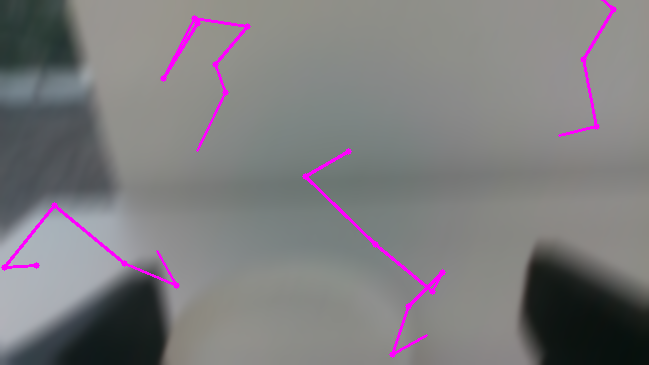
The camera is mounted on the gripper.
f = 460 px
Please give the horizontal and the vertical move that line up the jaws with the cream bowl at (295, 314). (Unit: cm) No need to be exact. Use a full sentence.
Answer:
The gripper is lined up with the cream bowl at (295, 314) once it moves 3 centimetres left and 17 centimetres down.
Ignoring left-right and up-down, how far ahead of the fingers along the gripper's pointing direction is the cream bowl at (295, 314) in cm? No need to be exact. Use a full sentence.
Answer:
Ignoring sideways offset, the cream bowl at (295, 314) is ahead of the fingertips along the gripper's axis by 22 centimetres.
